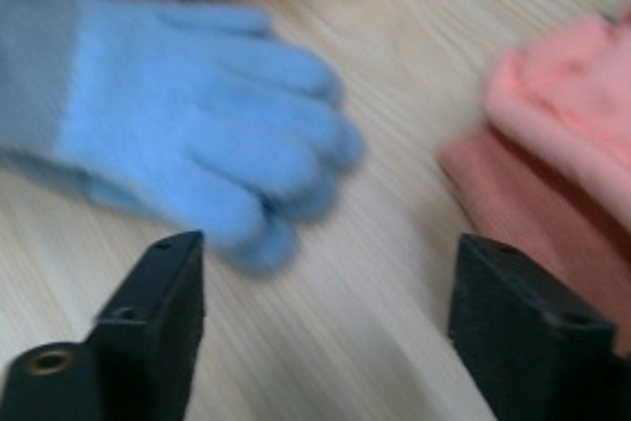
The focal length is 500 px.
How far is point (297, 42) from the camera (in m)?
0.178
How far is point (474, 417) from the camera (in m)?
0.120
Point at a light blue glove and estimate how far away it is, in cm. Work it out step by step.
Pixel: (144, 100)
Endpoints: (73, 190), (147, 1)
Span in the image = sqrt((147 - 73)^2 + (190 - 1)^2) = 203 px
Actual span ≈ 6.0 cm
Distance = focal length * actual span / span in the image = 500 * 6.0 / 203 = 14.8 cm
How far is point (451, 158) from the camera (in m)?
0.128
